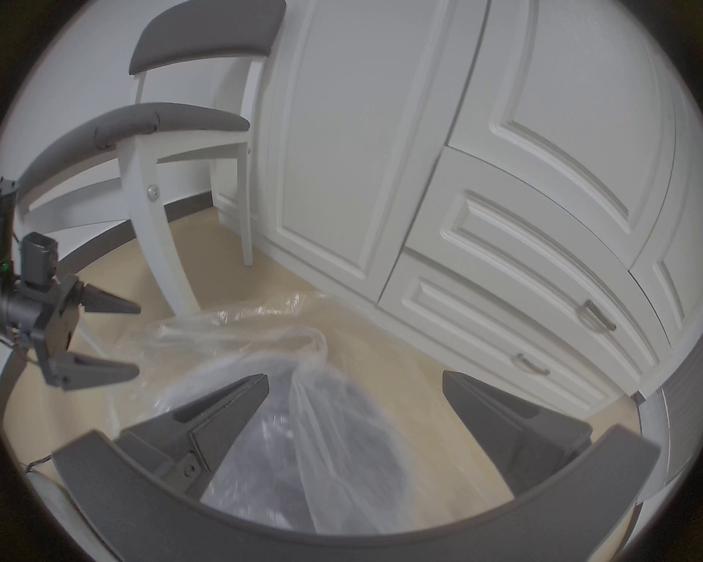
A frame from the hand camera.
Between the spot at (435, 388) and the spot at (354, 318), the one that lies farther from the camera is the spot at (354, 318).
Seen from the camera, the spot at (429, 269) lies at a depth of 349 millimetres.
Of the spot at (402, 265) and the spot at (355, 296), the one nearer the lens is the spot at (402, 265).
The spot at (455, 132) appears at a camera distance of 213 millimetres.
From the look of it, the spot at (510, 359) is 338 millimetres from the camera.
The estimated distance from the spot at (354, 318) to the spot at (455, 132) is 475 millimetres.
The distance separating the spot at (435, 388) and the spot at (429, 269) is roughly 300 millimetres.
